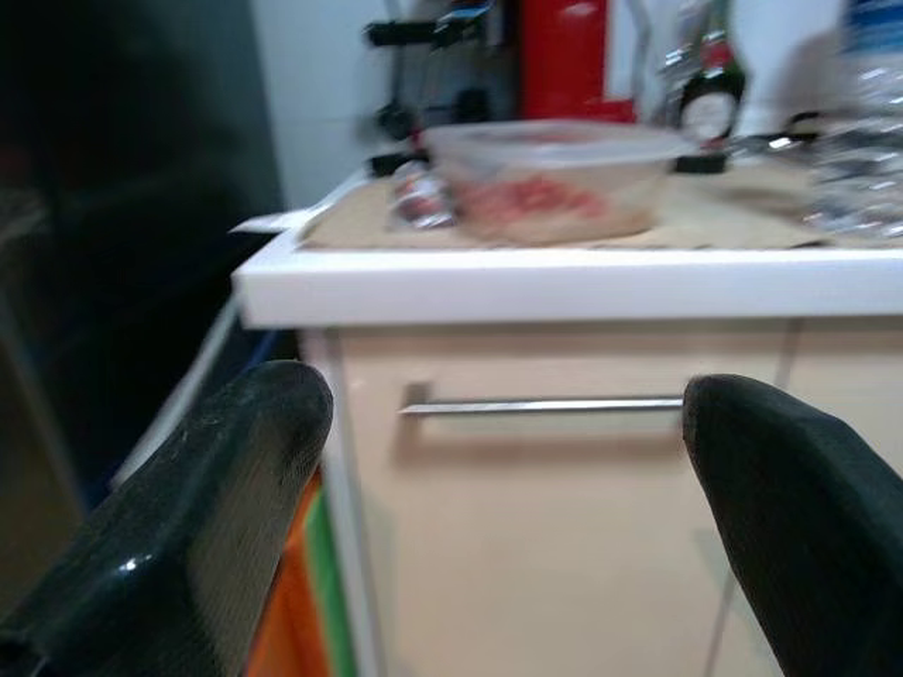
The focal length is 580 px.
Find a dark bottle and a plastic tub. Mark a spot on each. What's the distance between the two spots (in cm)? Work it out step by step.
Dark bottle: at (713, 92), depth ~ 70.8 cm
Plastic tub: at (543, 182), depth ~ 32.9 cm
Difference in the image plane ~ 34.2 cm
Depth difference = 70.8 - 32.9 = 37.9 cm
Straight-line distance = sqrt(difference in the image plane**2 + depth difference**2) = sqrt(34.2**2 + 37.9**2) = 51.0 cm
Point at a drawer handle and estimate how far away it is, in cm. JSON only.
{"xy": [418, 402], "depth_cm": 37.6}
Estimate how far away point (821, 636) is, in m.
0.065
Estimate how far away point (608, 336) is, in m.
0.365
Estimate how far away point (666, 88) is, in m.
0.724
